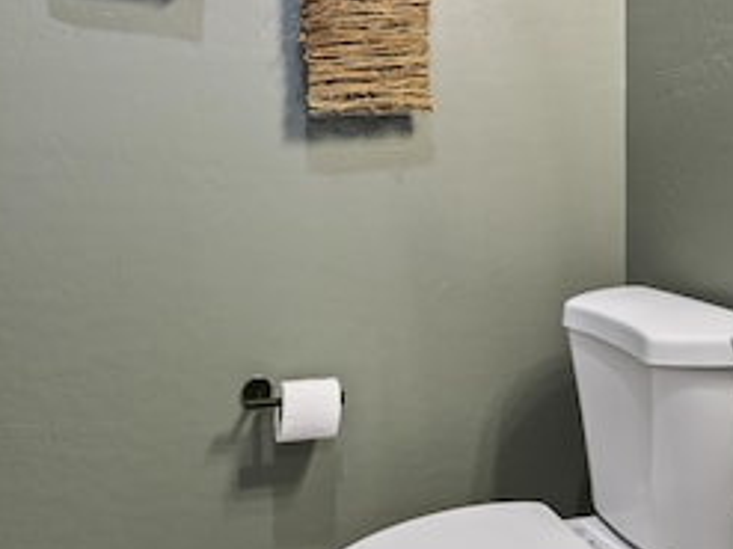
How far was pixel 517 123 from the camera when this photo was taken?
1.72 metres

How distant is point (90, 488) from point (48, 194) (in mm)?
493

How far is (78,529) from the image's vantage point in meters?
1.65

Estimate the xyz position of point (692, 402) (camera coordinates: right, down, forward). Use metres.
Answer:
(0.50, 0.19, 1.30)

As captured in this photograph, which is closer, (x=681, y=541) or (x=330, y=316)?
(x=681, y=541)

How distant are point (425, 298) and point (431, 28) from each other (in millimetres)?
520

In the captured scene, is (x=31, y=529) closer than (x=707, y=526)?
No

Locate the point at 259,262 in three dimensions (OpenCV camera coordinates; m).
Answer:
(-0.18, -0.03, 1.64)

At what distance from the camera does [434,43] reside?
65.1 inches

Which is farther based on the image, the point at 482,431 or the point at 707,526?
the point at 482,431

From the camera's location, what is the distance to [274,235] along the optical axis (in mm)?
1640

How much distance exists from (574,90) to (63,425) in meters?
1.10

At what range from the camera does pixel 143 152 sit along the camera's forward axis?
5.15 feet

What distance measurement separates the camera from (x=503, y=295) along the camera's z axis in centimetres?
177

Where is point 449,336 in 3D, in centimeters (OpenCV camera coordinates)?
(17, 12, 175)

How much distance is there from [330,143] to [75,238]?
0.45m

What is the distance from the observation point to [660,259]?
1696 millimetres

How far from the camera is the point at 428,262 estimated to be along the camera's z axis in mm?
1718

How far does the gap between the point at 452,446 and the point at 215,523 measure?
0.44 metres

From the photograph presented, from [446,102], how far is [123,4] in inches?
23.1

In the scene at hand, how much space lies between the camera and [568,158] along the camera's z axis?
176 cm
